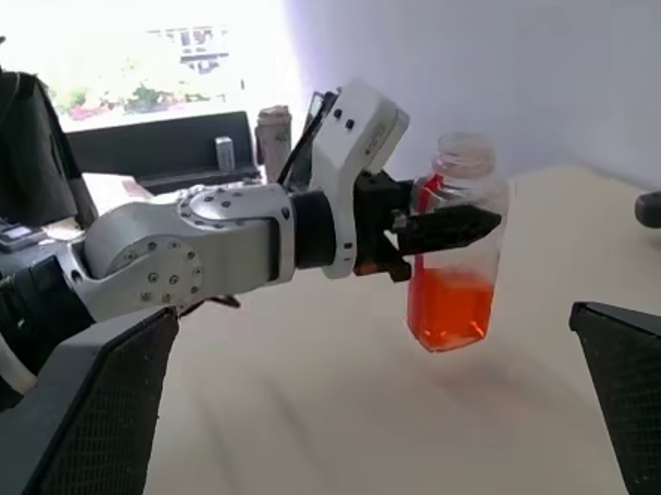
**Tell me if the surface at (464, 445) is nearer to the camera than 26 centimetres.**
Nope

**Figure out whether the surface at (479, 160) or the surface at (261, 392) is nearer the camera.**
the surface at (479, 160)

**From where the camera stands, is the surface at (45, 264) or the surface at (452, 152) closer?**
That's the surface at (45, 264).

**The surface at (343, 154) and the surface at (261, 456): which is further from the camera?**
The surface at (261, 456), it's more distant.

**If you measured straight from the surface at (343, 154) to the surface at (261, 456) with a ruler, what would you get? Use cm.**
It comes to 21.4 centimetres.

